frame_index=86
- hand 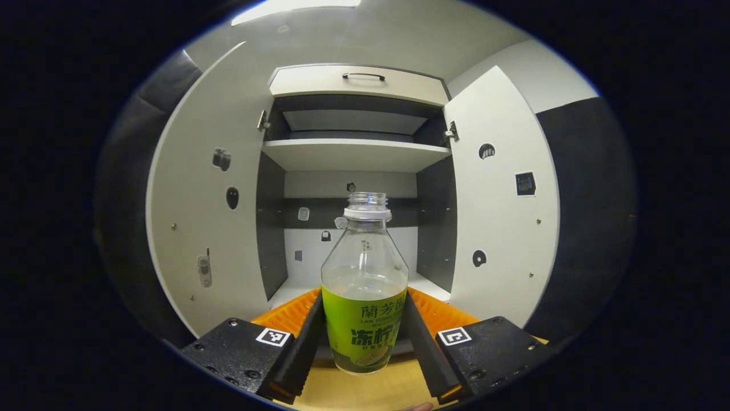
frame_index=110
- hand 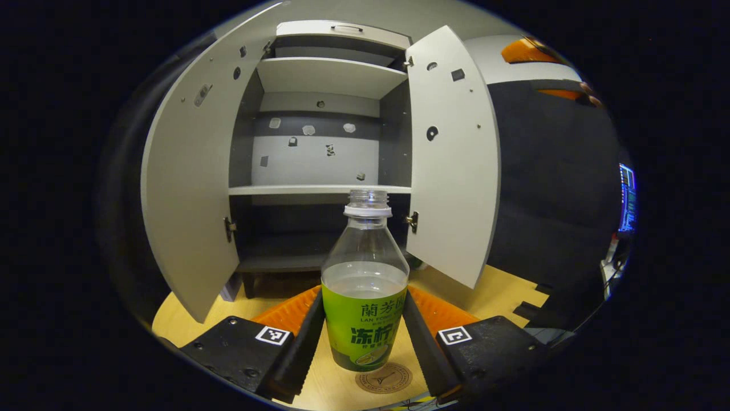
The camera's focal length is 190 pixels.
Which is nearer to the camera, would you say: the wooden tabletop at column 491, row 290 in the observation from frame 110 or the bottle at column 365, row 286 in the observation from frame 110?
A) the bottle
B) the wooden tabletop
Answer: A
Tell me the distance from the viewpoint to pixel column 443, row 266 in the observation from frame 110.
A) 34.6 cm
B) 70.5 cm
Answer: A
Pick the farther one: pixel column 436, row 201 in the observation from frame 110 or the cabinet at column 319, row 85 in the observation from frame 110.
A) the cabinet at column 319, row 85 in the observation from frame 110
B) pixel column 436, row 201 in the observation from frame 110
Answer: A
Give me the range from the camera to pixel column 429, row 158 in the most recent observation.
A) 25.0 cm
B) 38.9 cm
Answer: B
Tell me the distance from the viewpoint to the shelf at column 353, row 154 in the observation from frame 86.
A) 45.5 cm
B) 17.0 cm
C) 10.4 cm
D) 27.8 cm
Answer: A
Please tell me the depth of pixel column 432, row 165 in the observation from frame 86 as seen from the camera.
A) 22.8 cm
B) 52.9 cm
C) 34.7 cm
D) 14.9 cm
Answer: B
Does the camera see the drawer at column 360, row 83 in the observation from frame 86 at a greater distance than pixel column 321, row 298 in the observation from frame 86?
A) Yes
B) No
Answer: A
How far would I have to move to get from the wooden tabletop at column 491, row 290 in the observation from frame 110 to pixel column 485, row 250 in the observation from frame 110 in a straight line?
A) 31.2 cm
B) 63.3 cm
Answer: A
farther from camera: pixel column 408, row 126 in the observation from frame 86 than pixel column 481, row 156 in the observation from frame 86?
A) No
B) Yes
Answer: B
